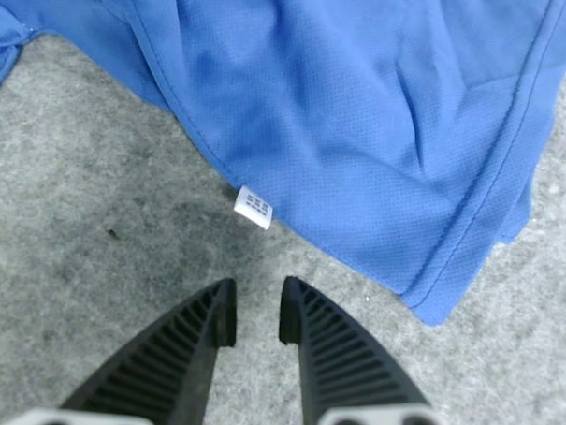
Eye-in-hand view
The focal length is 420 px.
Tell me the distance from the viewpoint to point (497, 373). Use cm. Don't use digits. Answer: sixteen centimetres
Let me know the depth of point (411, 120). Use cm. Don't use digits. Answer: eighteen centimetres
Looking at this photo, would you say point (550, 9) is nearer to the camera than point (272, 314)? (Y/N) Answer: N
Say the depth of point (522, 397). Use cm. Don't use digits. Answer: sixteen centimetres
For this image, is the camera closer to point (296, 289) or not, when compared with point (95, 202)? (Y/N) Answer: Y
